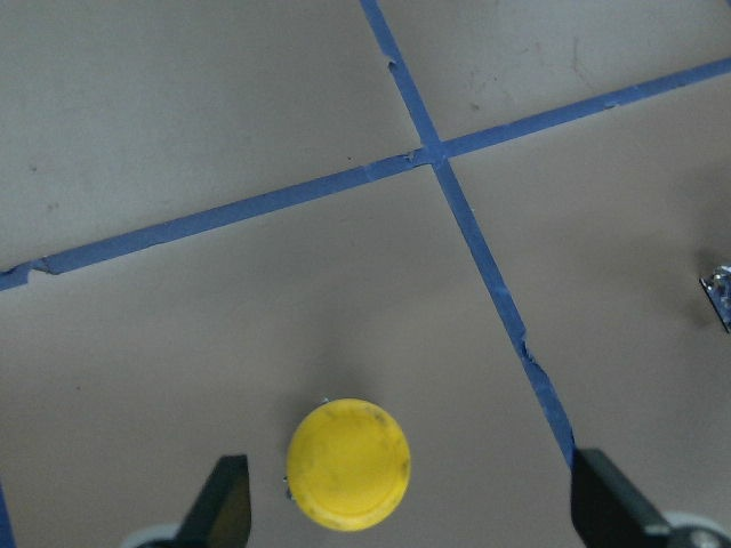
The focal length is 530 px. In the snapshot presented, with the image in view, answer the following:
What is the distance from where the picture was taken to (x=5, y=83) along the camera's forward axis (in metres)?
0.264

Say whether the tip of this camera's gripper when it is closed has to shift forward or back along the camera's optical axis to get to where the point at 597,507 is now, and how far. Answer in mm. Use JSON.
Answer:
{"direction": "back", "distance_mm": 31}

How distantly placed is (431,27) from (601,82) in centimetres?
10.6

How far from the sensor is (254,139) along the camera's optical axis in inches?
10.74

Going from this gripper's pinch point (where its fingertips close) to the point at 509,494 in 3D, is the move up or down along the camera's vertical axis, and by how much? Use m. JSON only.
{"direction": "down", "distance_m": 0.042}

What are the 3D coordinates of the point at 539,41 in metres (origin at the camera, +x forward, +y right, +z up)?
(0.315, 0.100, 0.137)

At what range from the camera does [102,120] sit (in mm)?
265

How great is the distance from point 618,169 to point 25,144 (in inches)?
12.21

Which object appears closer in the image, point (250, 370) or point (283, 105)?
point (250, 370)

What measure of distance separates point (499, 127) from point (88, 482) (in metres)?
0.264

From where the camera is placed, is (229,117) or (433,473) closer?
(433,473)

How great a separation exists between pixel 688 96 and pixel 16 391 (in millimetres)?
389

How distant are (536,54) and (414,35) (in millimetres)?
74

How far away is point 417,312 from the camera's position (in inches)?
10.17

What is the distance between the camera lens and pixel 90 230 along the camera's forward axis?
24.9cm

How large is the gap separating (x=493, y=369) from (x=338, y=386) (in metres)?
0.075

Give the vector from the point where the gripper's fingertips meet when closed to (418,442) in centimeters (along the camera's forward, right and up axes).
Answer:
(8.1, 1.0, -1.8)

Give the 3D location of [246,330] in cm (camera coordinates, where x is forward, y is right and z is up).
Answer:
(24.5, -5.9, -2.8)

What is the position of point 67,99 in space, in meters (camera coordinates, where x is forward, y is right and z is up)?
(0.266, -0.154, 0.086)

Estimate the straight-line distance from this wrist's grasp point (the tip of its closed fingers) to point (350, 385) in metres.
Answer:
0.088

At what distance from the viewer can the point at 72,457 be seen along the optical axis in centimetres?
22.1

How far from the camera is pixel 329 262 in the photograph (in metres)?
0.260

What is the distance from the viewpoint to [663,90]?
12.47 inches

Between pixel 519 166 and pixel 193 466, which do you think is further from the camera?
pixel 519 166

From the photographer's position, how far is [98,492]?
0.219 meters
